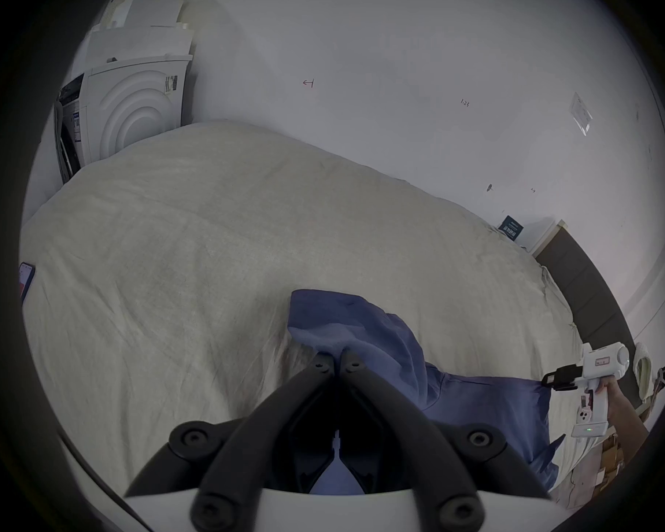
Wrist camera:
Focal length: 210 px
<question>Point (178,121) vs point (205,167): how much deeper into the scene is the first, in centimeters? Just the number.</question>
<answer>26.0</answer>
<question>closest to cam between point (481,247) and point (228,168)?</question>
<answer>point (228,168)</answer>
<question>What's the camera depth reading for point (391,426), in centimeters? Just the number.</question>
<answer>5.1</answer>
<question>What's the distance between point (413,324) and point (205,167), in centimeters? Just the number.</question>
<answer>54.6</answer>
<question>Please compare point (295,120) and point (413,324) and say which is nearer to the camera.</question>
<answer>point (413,324)</answer>
